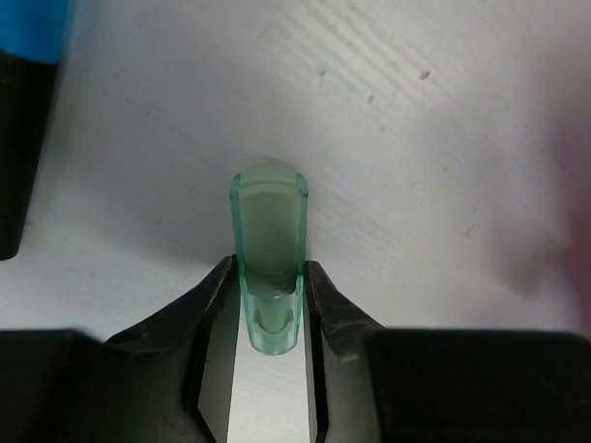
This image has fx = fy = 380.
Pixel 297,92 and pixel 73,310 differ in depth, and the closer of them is pixel 297,92.
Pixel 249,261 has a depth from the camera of one hundred forty-one millimetres.
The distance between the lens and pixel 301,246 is one hundred forty millimetres.
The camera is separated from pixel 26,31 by ninety-four millimetres.
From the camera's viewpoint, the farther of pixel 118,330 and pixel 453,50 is pixel 118,330.
